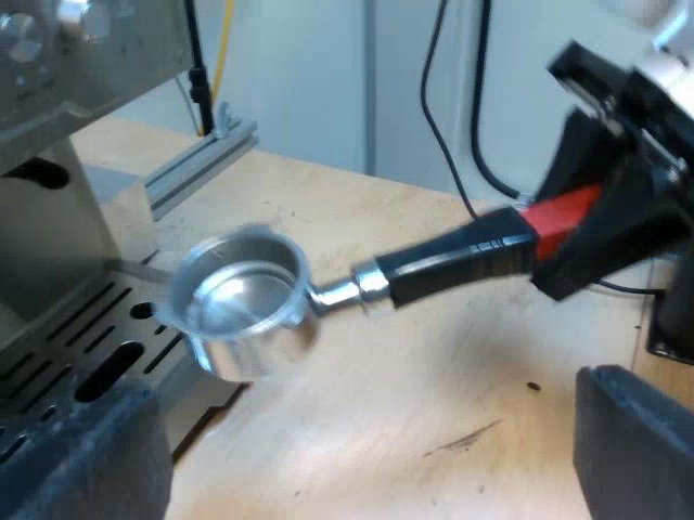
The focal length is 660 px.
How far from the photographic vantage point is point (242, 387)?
479 millimetres

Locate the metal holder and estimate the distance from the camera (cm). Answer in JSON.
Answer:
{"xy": [241, 290], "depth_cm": 30.6}

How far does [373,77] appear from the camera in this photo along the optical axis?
1.38 m

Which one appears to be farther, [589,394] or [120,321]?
[120,321]

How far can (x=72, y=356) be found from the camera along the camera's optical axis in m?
0.42

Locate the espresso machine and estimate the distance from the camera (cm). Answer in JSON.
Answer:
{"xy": [65, 65], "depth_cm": 28.3}

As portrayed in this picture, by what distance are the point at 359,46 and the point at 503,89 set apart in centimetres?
31.3

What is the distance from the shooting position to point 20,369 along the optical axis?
41.5 cm

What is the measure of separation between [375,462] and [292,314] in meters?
0.19

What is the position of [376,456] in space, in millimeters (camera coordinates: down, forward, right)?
(118, 431, 14)

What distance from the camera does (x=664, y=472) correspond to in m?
0.09

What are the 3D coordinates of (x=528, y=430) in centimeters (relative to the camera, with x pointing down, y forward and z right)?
(10.5, 44.9, 11.7)

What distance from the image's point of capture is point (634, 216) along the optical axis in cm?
27.4

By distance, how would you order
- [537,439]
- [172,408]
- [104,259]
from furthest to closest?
1. [104,259]
2. [537,439]
3. [172,408]

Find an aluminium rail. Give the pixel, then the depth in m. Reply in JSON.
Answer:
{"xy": [201, 157], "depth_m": 0.724}

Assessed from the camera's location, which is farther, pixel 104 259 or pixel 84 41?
pixel 104 259

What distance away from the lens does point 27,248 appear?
432mm

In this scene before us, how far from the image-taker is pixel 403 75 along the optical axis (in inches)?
53.72

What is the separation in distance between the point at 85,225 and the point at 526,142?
112.8 cm

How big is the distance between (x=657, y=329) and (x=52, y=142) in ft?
1.48
